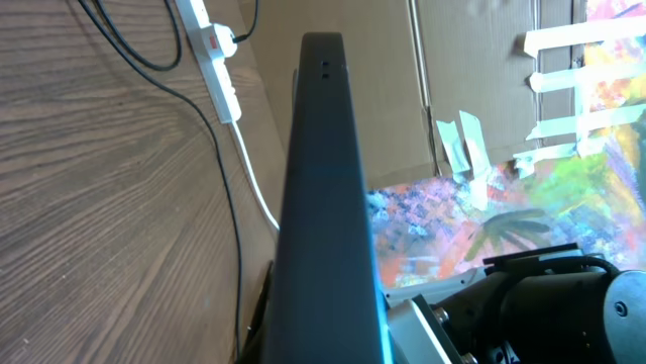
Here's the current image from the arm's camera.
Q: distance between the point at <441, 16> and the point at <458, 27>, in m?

Roughly 0.056 metres

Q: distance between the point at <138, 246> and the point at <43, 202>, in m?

Roughly 0.095 metres

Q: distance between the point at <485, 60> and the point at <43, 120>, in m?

Roughly 0.972 metres

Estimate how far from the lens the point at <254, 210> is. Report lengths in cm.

Roughly 63.0 centimetres

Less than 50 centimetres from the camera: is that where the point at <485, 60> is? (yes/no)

No

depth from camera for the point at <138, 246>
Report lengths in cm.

Roughly 30.5 centimetres

